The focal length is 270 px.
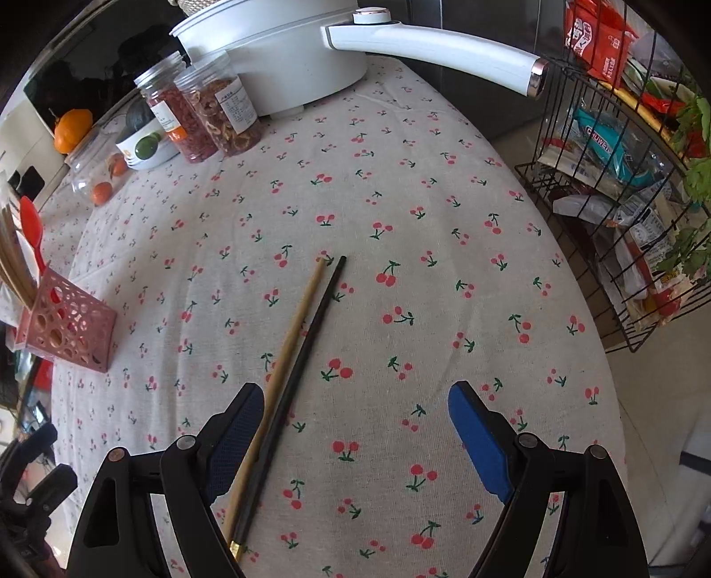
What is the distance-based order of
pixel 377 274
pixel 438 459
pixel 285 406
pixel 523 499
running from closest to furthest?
pixel 523 499 → pixel 438 459 → pixel 285 406 → pixel 377 274

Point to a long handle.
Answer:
[436,49]

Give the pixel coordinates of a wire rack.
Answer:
(622, 187)

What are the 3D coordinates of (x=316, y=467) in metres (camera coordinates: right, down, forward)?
(-0.022, 0.083, 0.131)

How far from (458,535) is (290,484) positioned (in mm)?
97

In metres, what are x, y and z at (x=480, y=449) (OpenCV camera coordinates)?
(0.042, 0.046, 0.079)

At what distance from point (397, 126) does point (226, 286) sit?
21.7cm

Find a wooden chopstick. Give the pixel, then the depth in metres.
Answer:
(283, 358), 0.154 metres

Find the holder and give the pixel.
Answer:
(67,329)

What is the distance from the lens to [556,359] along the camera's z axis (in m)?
0.127

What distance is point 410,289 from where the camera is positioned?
0.528 feet

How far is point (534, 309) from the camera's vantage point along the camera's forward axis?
0.462ft

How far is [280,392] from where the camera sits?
148 millimetres

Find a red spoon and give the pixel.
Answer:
(33, 231)

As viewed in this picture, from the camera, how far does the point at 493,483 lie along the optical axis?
0.216 feet

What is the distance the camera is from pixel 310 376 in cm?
15.1

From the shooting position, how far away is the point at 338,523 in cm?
11.6

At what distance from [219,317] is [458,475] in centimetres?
17.8

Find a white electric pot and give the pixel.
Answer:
(285, 62)

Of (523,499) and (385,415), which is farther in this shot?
(385,415)

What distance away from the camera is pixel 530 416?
120mm

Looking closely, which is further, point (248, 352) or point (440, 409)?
point (248, 352)

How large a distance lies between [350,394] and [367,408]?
0.012 meters
